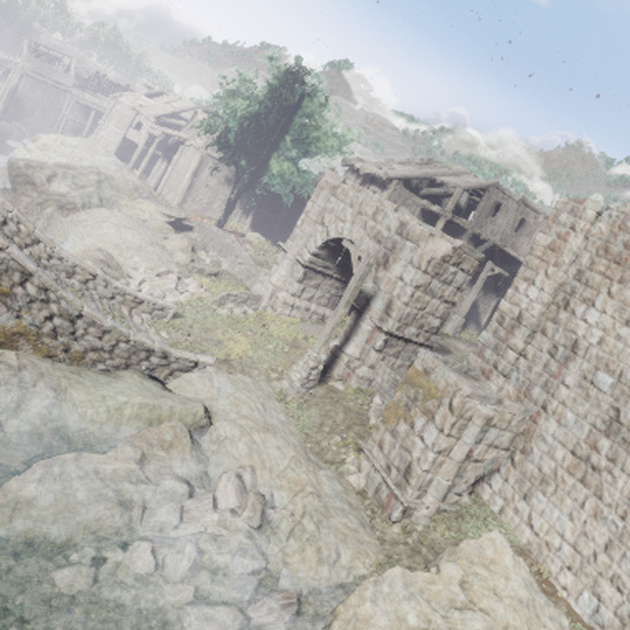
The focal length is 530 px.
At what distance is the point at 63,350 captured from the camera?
1428cm

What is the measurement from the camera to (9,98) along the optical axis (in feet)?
205

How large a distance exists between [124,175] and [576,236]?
1351 inches

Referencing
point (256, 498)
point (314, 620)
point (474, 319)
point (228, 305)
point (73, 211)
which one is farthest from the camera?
point (474, 319)

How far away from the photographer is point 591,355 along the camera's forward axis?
1230cm

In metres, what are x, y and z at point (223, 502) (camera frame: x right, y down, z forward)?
(-1.81, 3.88, 11.81)

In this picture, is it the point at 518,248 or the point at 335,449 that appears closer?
the point at 335,449

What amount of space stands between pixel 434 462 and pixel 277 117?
98.7 ft

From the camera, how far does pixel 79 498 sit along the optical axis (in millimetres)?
10897

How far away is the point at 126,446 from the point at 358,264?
8162 mm

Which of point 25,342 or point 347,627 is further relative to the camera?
point 25,342

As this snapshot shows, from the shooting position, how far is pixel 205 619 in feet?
30.6

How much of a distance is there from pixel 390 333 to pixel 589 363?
22.1 feet

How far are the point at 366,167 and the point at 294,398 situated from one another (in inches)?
742

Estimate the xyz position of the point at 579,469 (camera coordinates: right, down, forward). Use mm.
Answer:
(6285, 3647, 11930)

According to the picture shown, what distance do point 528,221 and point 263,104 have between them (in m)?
18.5

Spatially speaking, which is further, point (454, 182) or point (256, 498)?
point (454, 182)

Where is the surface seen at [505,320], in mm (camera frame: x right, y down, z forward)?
(5375, 151, 14211)

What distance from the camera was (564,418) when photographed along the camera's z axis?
12.5m

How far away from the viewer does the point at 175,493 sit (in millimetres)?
11618

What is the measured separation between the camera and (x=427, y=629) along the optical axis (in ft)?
27.9

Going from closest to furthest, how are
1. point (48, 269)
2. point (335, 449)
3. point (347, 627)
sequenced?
1. point (347, 627)
2. point (335, 449)
3. point (48, 269)

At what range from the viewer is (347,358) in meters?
18.0
